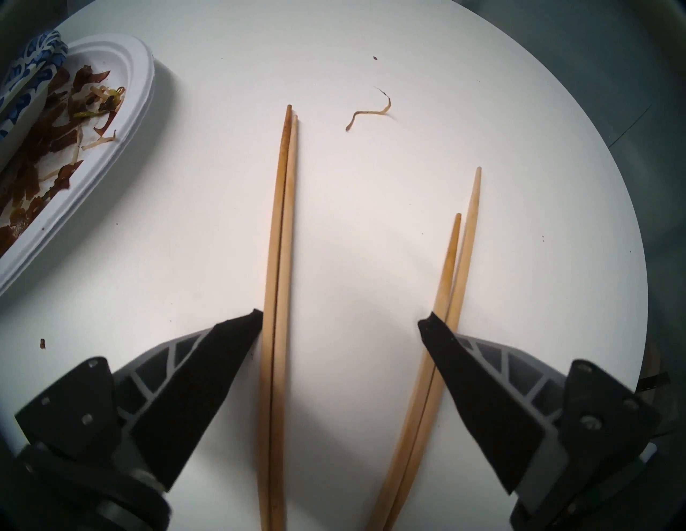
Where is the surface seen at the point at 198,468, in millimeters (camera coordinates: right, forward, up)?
(-58, 90, -86)

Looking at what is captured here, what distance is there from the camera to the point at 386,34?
258mm

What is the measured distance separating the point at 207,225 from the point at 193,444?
101mm

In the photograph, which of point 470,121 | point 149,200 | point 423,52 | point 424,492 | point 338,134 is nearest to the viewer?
point 424,492

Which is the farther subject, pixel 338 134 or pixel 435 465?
pixel 338 134

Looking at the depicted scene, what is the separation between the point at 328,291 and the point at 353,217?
0.048 m

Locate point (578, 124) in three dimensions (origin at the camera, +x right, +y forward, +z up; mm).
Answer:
(320, 280, 180)

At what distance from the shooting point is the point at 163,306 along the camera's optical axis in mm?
113

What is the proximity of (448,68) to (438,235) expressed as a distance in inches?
8.62

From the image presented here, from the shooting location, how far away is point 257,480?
92 mm

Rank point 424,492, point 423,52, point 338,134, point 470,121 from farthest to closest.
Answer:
1. point 423,52
2. point 470,121
3. point 338,134
4. point 424,492

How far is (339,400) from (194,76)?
24.3cm

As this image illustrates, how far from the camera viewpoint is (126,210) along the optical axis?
0.416ft

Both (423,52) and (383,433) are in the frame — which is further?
(423,52)

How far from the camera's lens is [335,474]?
0.099 meters

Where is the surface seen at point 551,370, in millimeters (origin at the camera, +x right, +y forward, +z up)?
(59, 62, -31)

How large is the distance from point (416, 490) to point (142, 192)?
205 millimetres

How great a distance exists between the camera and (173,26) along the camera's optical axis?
0.208 metres

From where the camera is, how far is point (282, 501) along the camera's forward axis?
0.297ft

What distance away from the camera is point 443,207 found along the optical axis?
167mm

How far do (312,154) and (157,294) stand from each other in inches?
4.70

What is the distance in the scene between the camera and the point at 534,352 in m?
0.139

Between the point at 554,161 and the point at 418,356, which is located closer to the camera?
the point at 418,356
